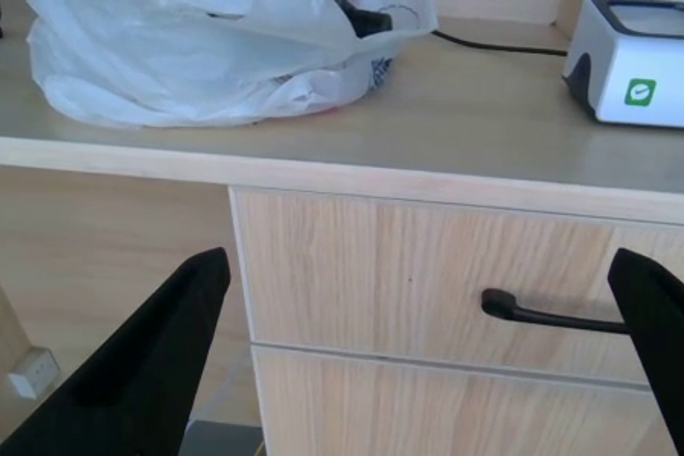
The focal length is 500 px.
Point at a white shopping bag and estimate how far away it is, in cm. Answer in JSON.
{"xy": [188, 69], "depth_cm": 28.1}
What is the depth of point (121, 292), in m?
1.003
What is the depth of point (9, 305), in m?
1.044
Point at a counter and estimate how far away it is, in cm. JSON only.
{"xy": [402, 153], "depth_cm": 29.1}
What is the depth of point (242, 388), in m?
1.099
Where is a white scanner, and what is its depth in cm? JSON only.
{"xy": [661, 69], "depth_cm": 32.0}
